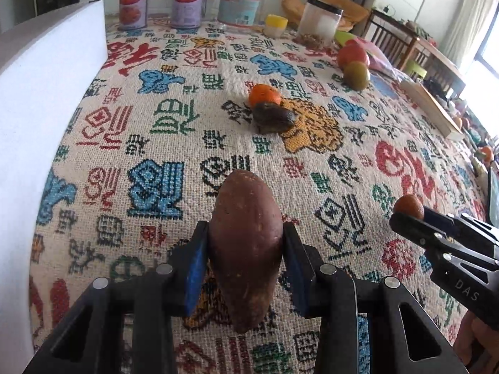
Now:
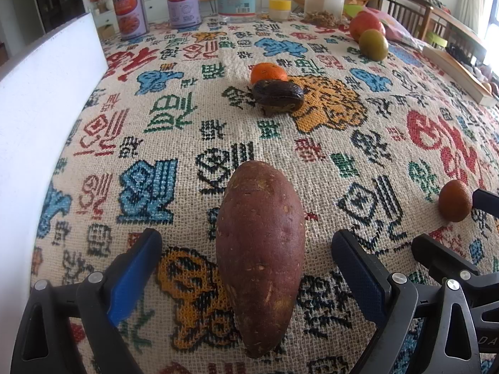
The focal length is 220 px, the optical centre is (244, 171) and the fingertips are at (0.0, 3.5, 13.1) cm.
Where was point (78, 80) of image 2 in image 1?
[85, 68]
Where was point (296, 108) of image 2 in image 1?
[286, 130]
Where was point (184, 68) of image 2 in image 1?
[185, 73]
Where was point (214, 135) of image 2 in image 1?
[215, 145]
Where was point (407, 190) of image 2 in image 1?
[369, 207]
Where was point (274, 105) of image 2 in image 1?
[269, 126]
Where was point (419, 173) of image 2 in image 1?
[381, 195]
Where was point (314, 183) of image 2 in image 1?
[297, 195]
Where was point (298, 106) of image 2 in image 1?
[289, 128]
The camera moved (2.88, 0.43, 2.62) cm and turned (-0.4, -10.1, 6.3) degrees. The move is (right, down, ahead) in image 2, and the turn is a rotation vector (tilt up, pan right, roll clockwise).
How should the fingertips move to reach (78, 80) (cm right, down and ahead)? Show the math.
In image 1: (85, 68)
Lens distortion: significant, but it mostly cancels in the depth
Without the rotation = (85, 68) rotated by (0.4, 10.1, -6.3) degrees = (129, 91)
Shift in x = 129 - 78 = 51 px
Pixels from centre = 129 - 244 = -115 px
Depth = (focal length * move right - pixels from centre * move ahead) / shift = (220 * 2.88 - (-115) * 2.62) / 51 = (633.6 - (-301.3)) / 51 = 934.9 / 51 = 18.3 cm
Right of the camera ≈ -19.0 cm
Down from the camera ≈ -10.4 cm
From the fingertips = (right, down, depth) - fingertips = (-19.0, -10.4, 18.3) - (0.0, 3.5, 13.1) = (-19.0, -13.9, 5.2) cm
If I closed now, would that point be between the fingertips? no
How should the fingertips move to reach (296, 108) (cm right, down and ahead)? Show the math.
In image 1: (286, 130)
Lens distortion: small
Without the rotation = (286, 130) rotated by (0.4, 10.1, -6.3) degrees = (323, 120)
Shift in x = 323 - 296 = 27 px
Pixels from centre = 323 - 244 = 79 px
Depth = (focal length * move right - pixels from centre * move ahead) / shift = (220 * 2.88 - 79 * 2.62) / 27 = (633.6 - 206.98) / 27 = 426.62 / 27 = 15.8 cm
Right of the camera ≈ 3.9 cm
Down from the camera ≈ -4.7 cm
From the fingertips = (right, down, depth) - fingertips = (3.9, -4.7, 15.8) - (0.0, 3.5, 13.1) = (3.9, -8.2, 2.7) cm
If I closed now, would that point be between the fingertips? no
